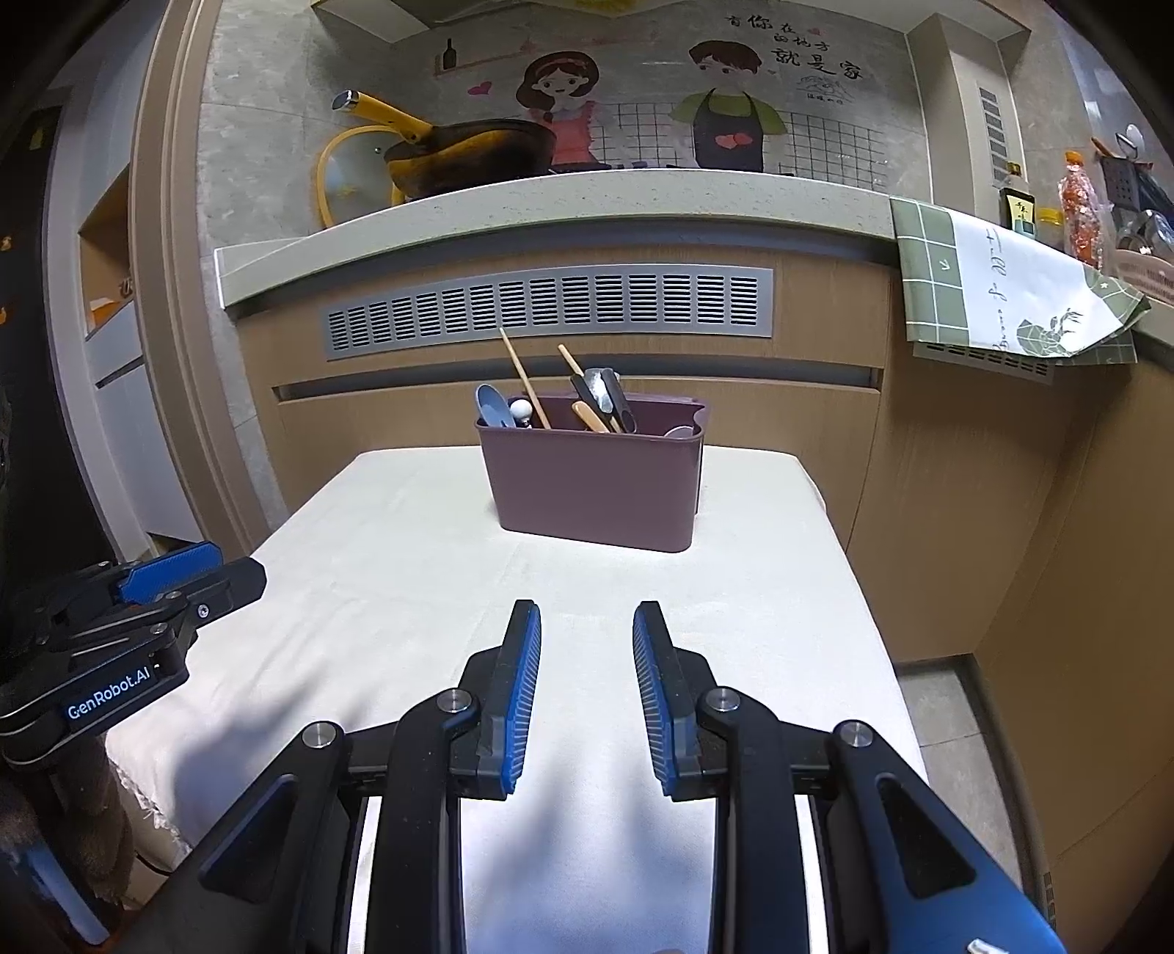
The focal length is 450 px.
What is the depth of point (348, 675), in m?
0.270
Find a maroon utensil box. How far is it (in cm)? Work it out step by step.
Pixel: (569, 481)
Opposite edges: (483, 452), (699, 477)
Size in the image = √((699 − 483)² + (477 − 452)²) = 217 px
True size ≈ 18.2 cm
Distance from the camera = focal length × true size ÷ size in the image = 450 × 18.2 ÷ 217 = 37.7 cm
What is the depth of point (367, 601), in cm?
33.9
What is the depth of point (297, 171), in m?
0.575
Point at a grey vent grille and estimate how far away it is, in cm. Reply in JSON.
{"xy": [585, 299], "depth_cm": 47.9}
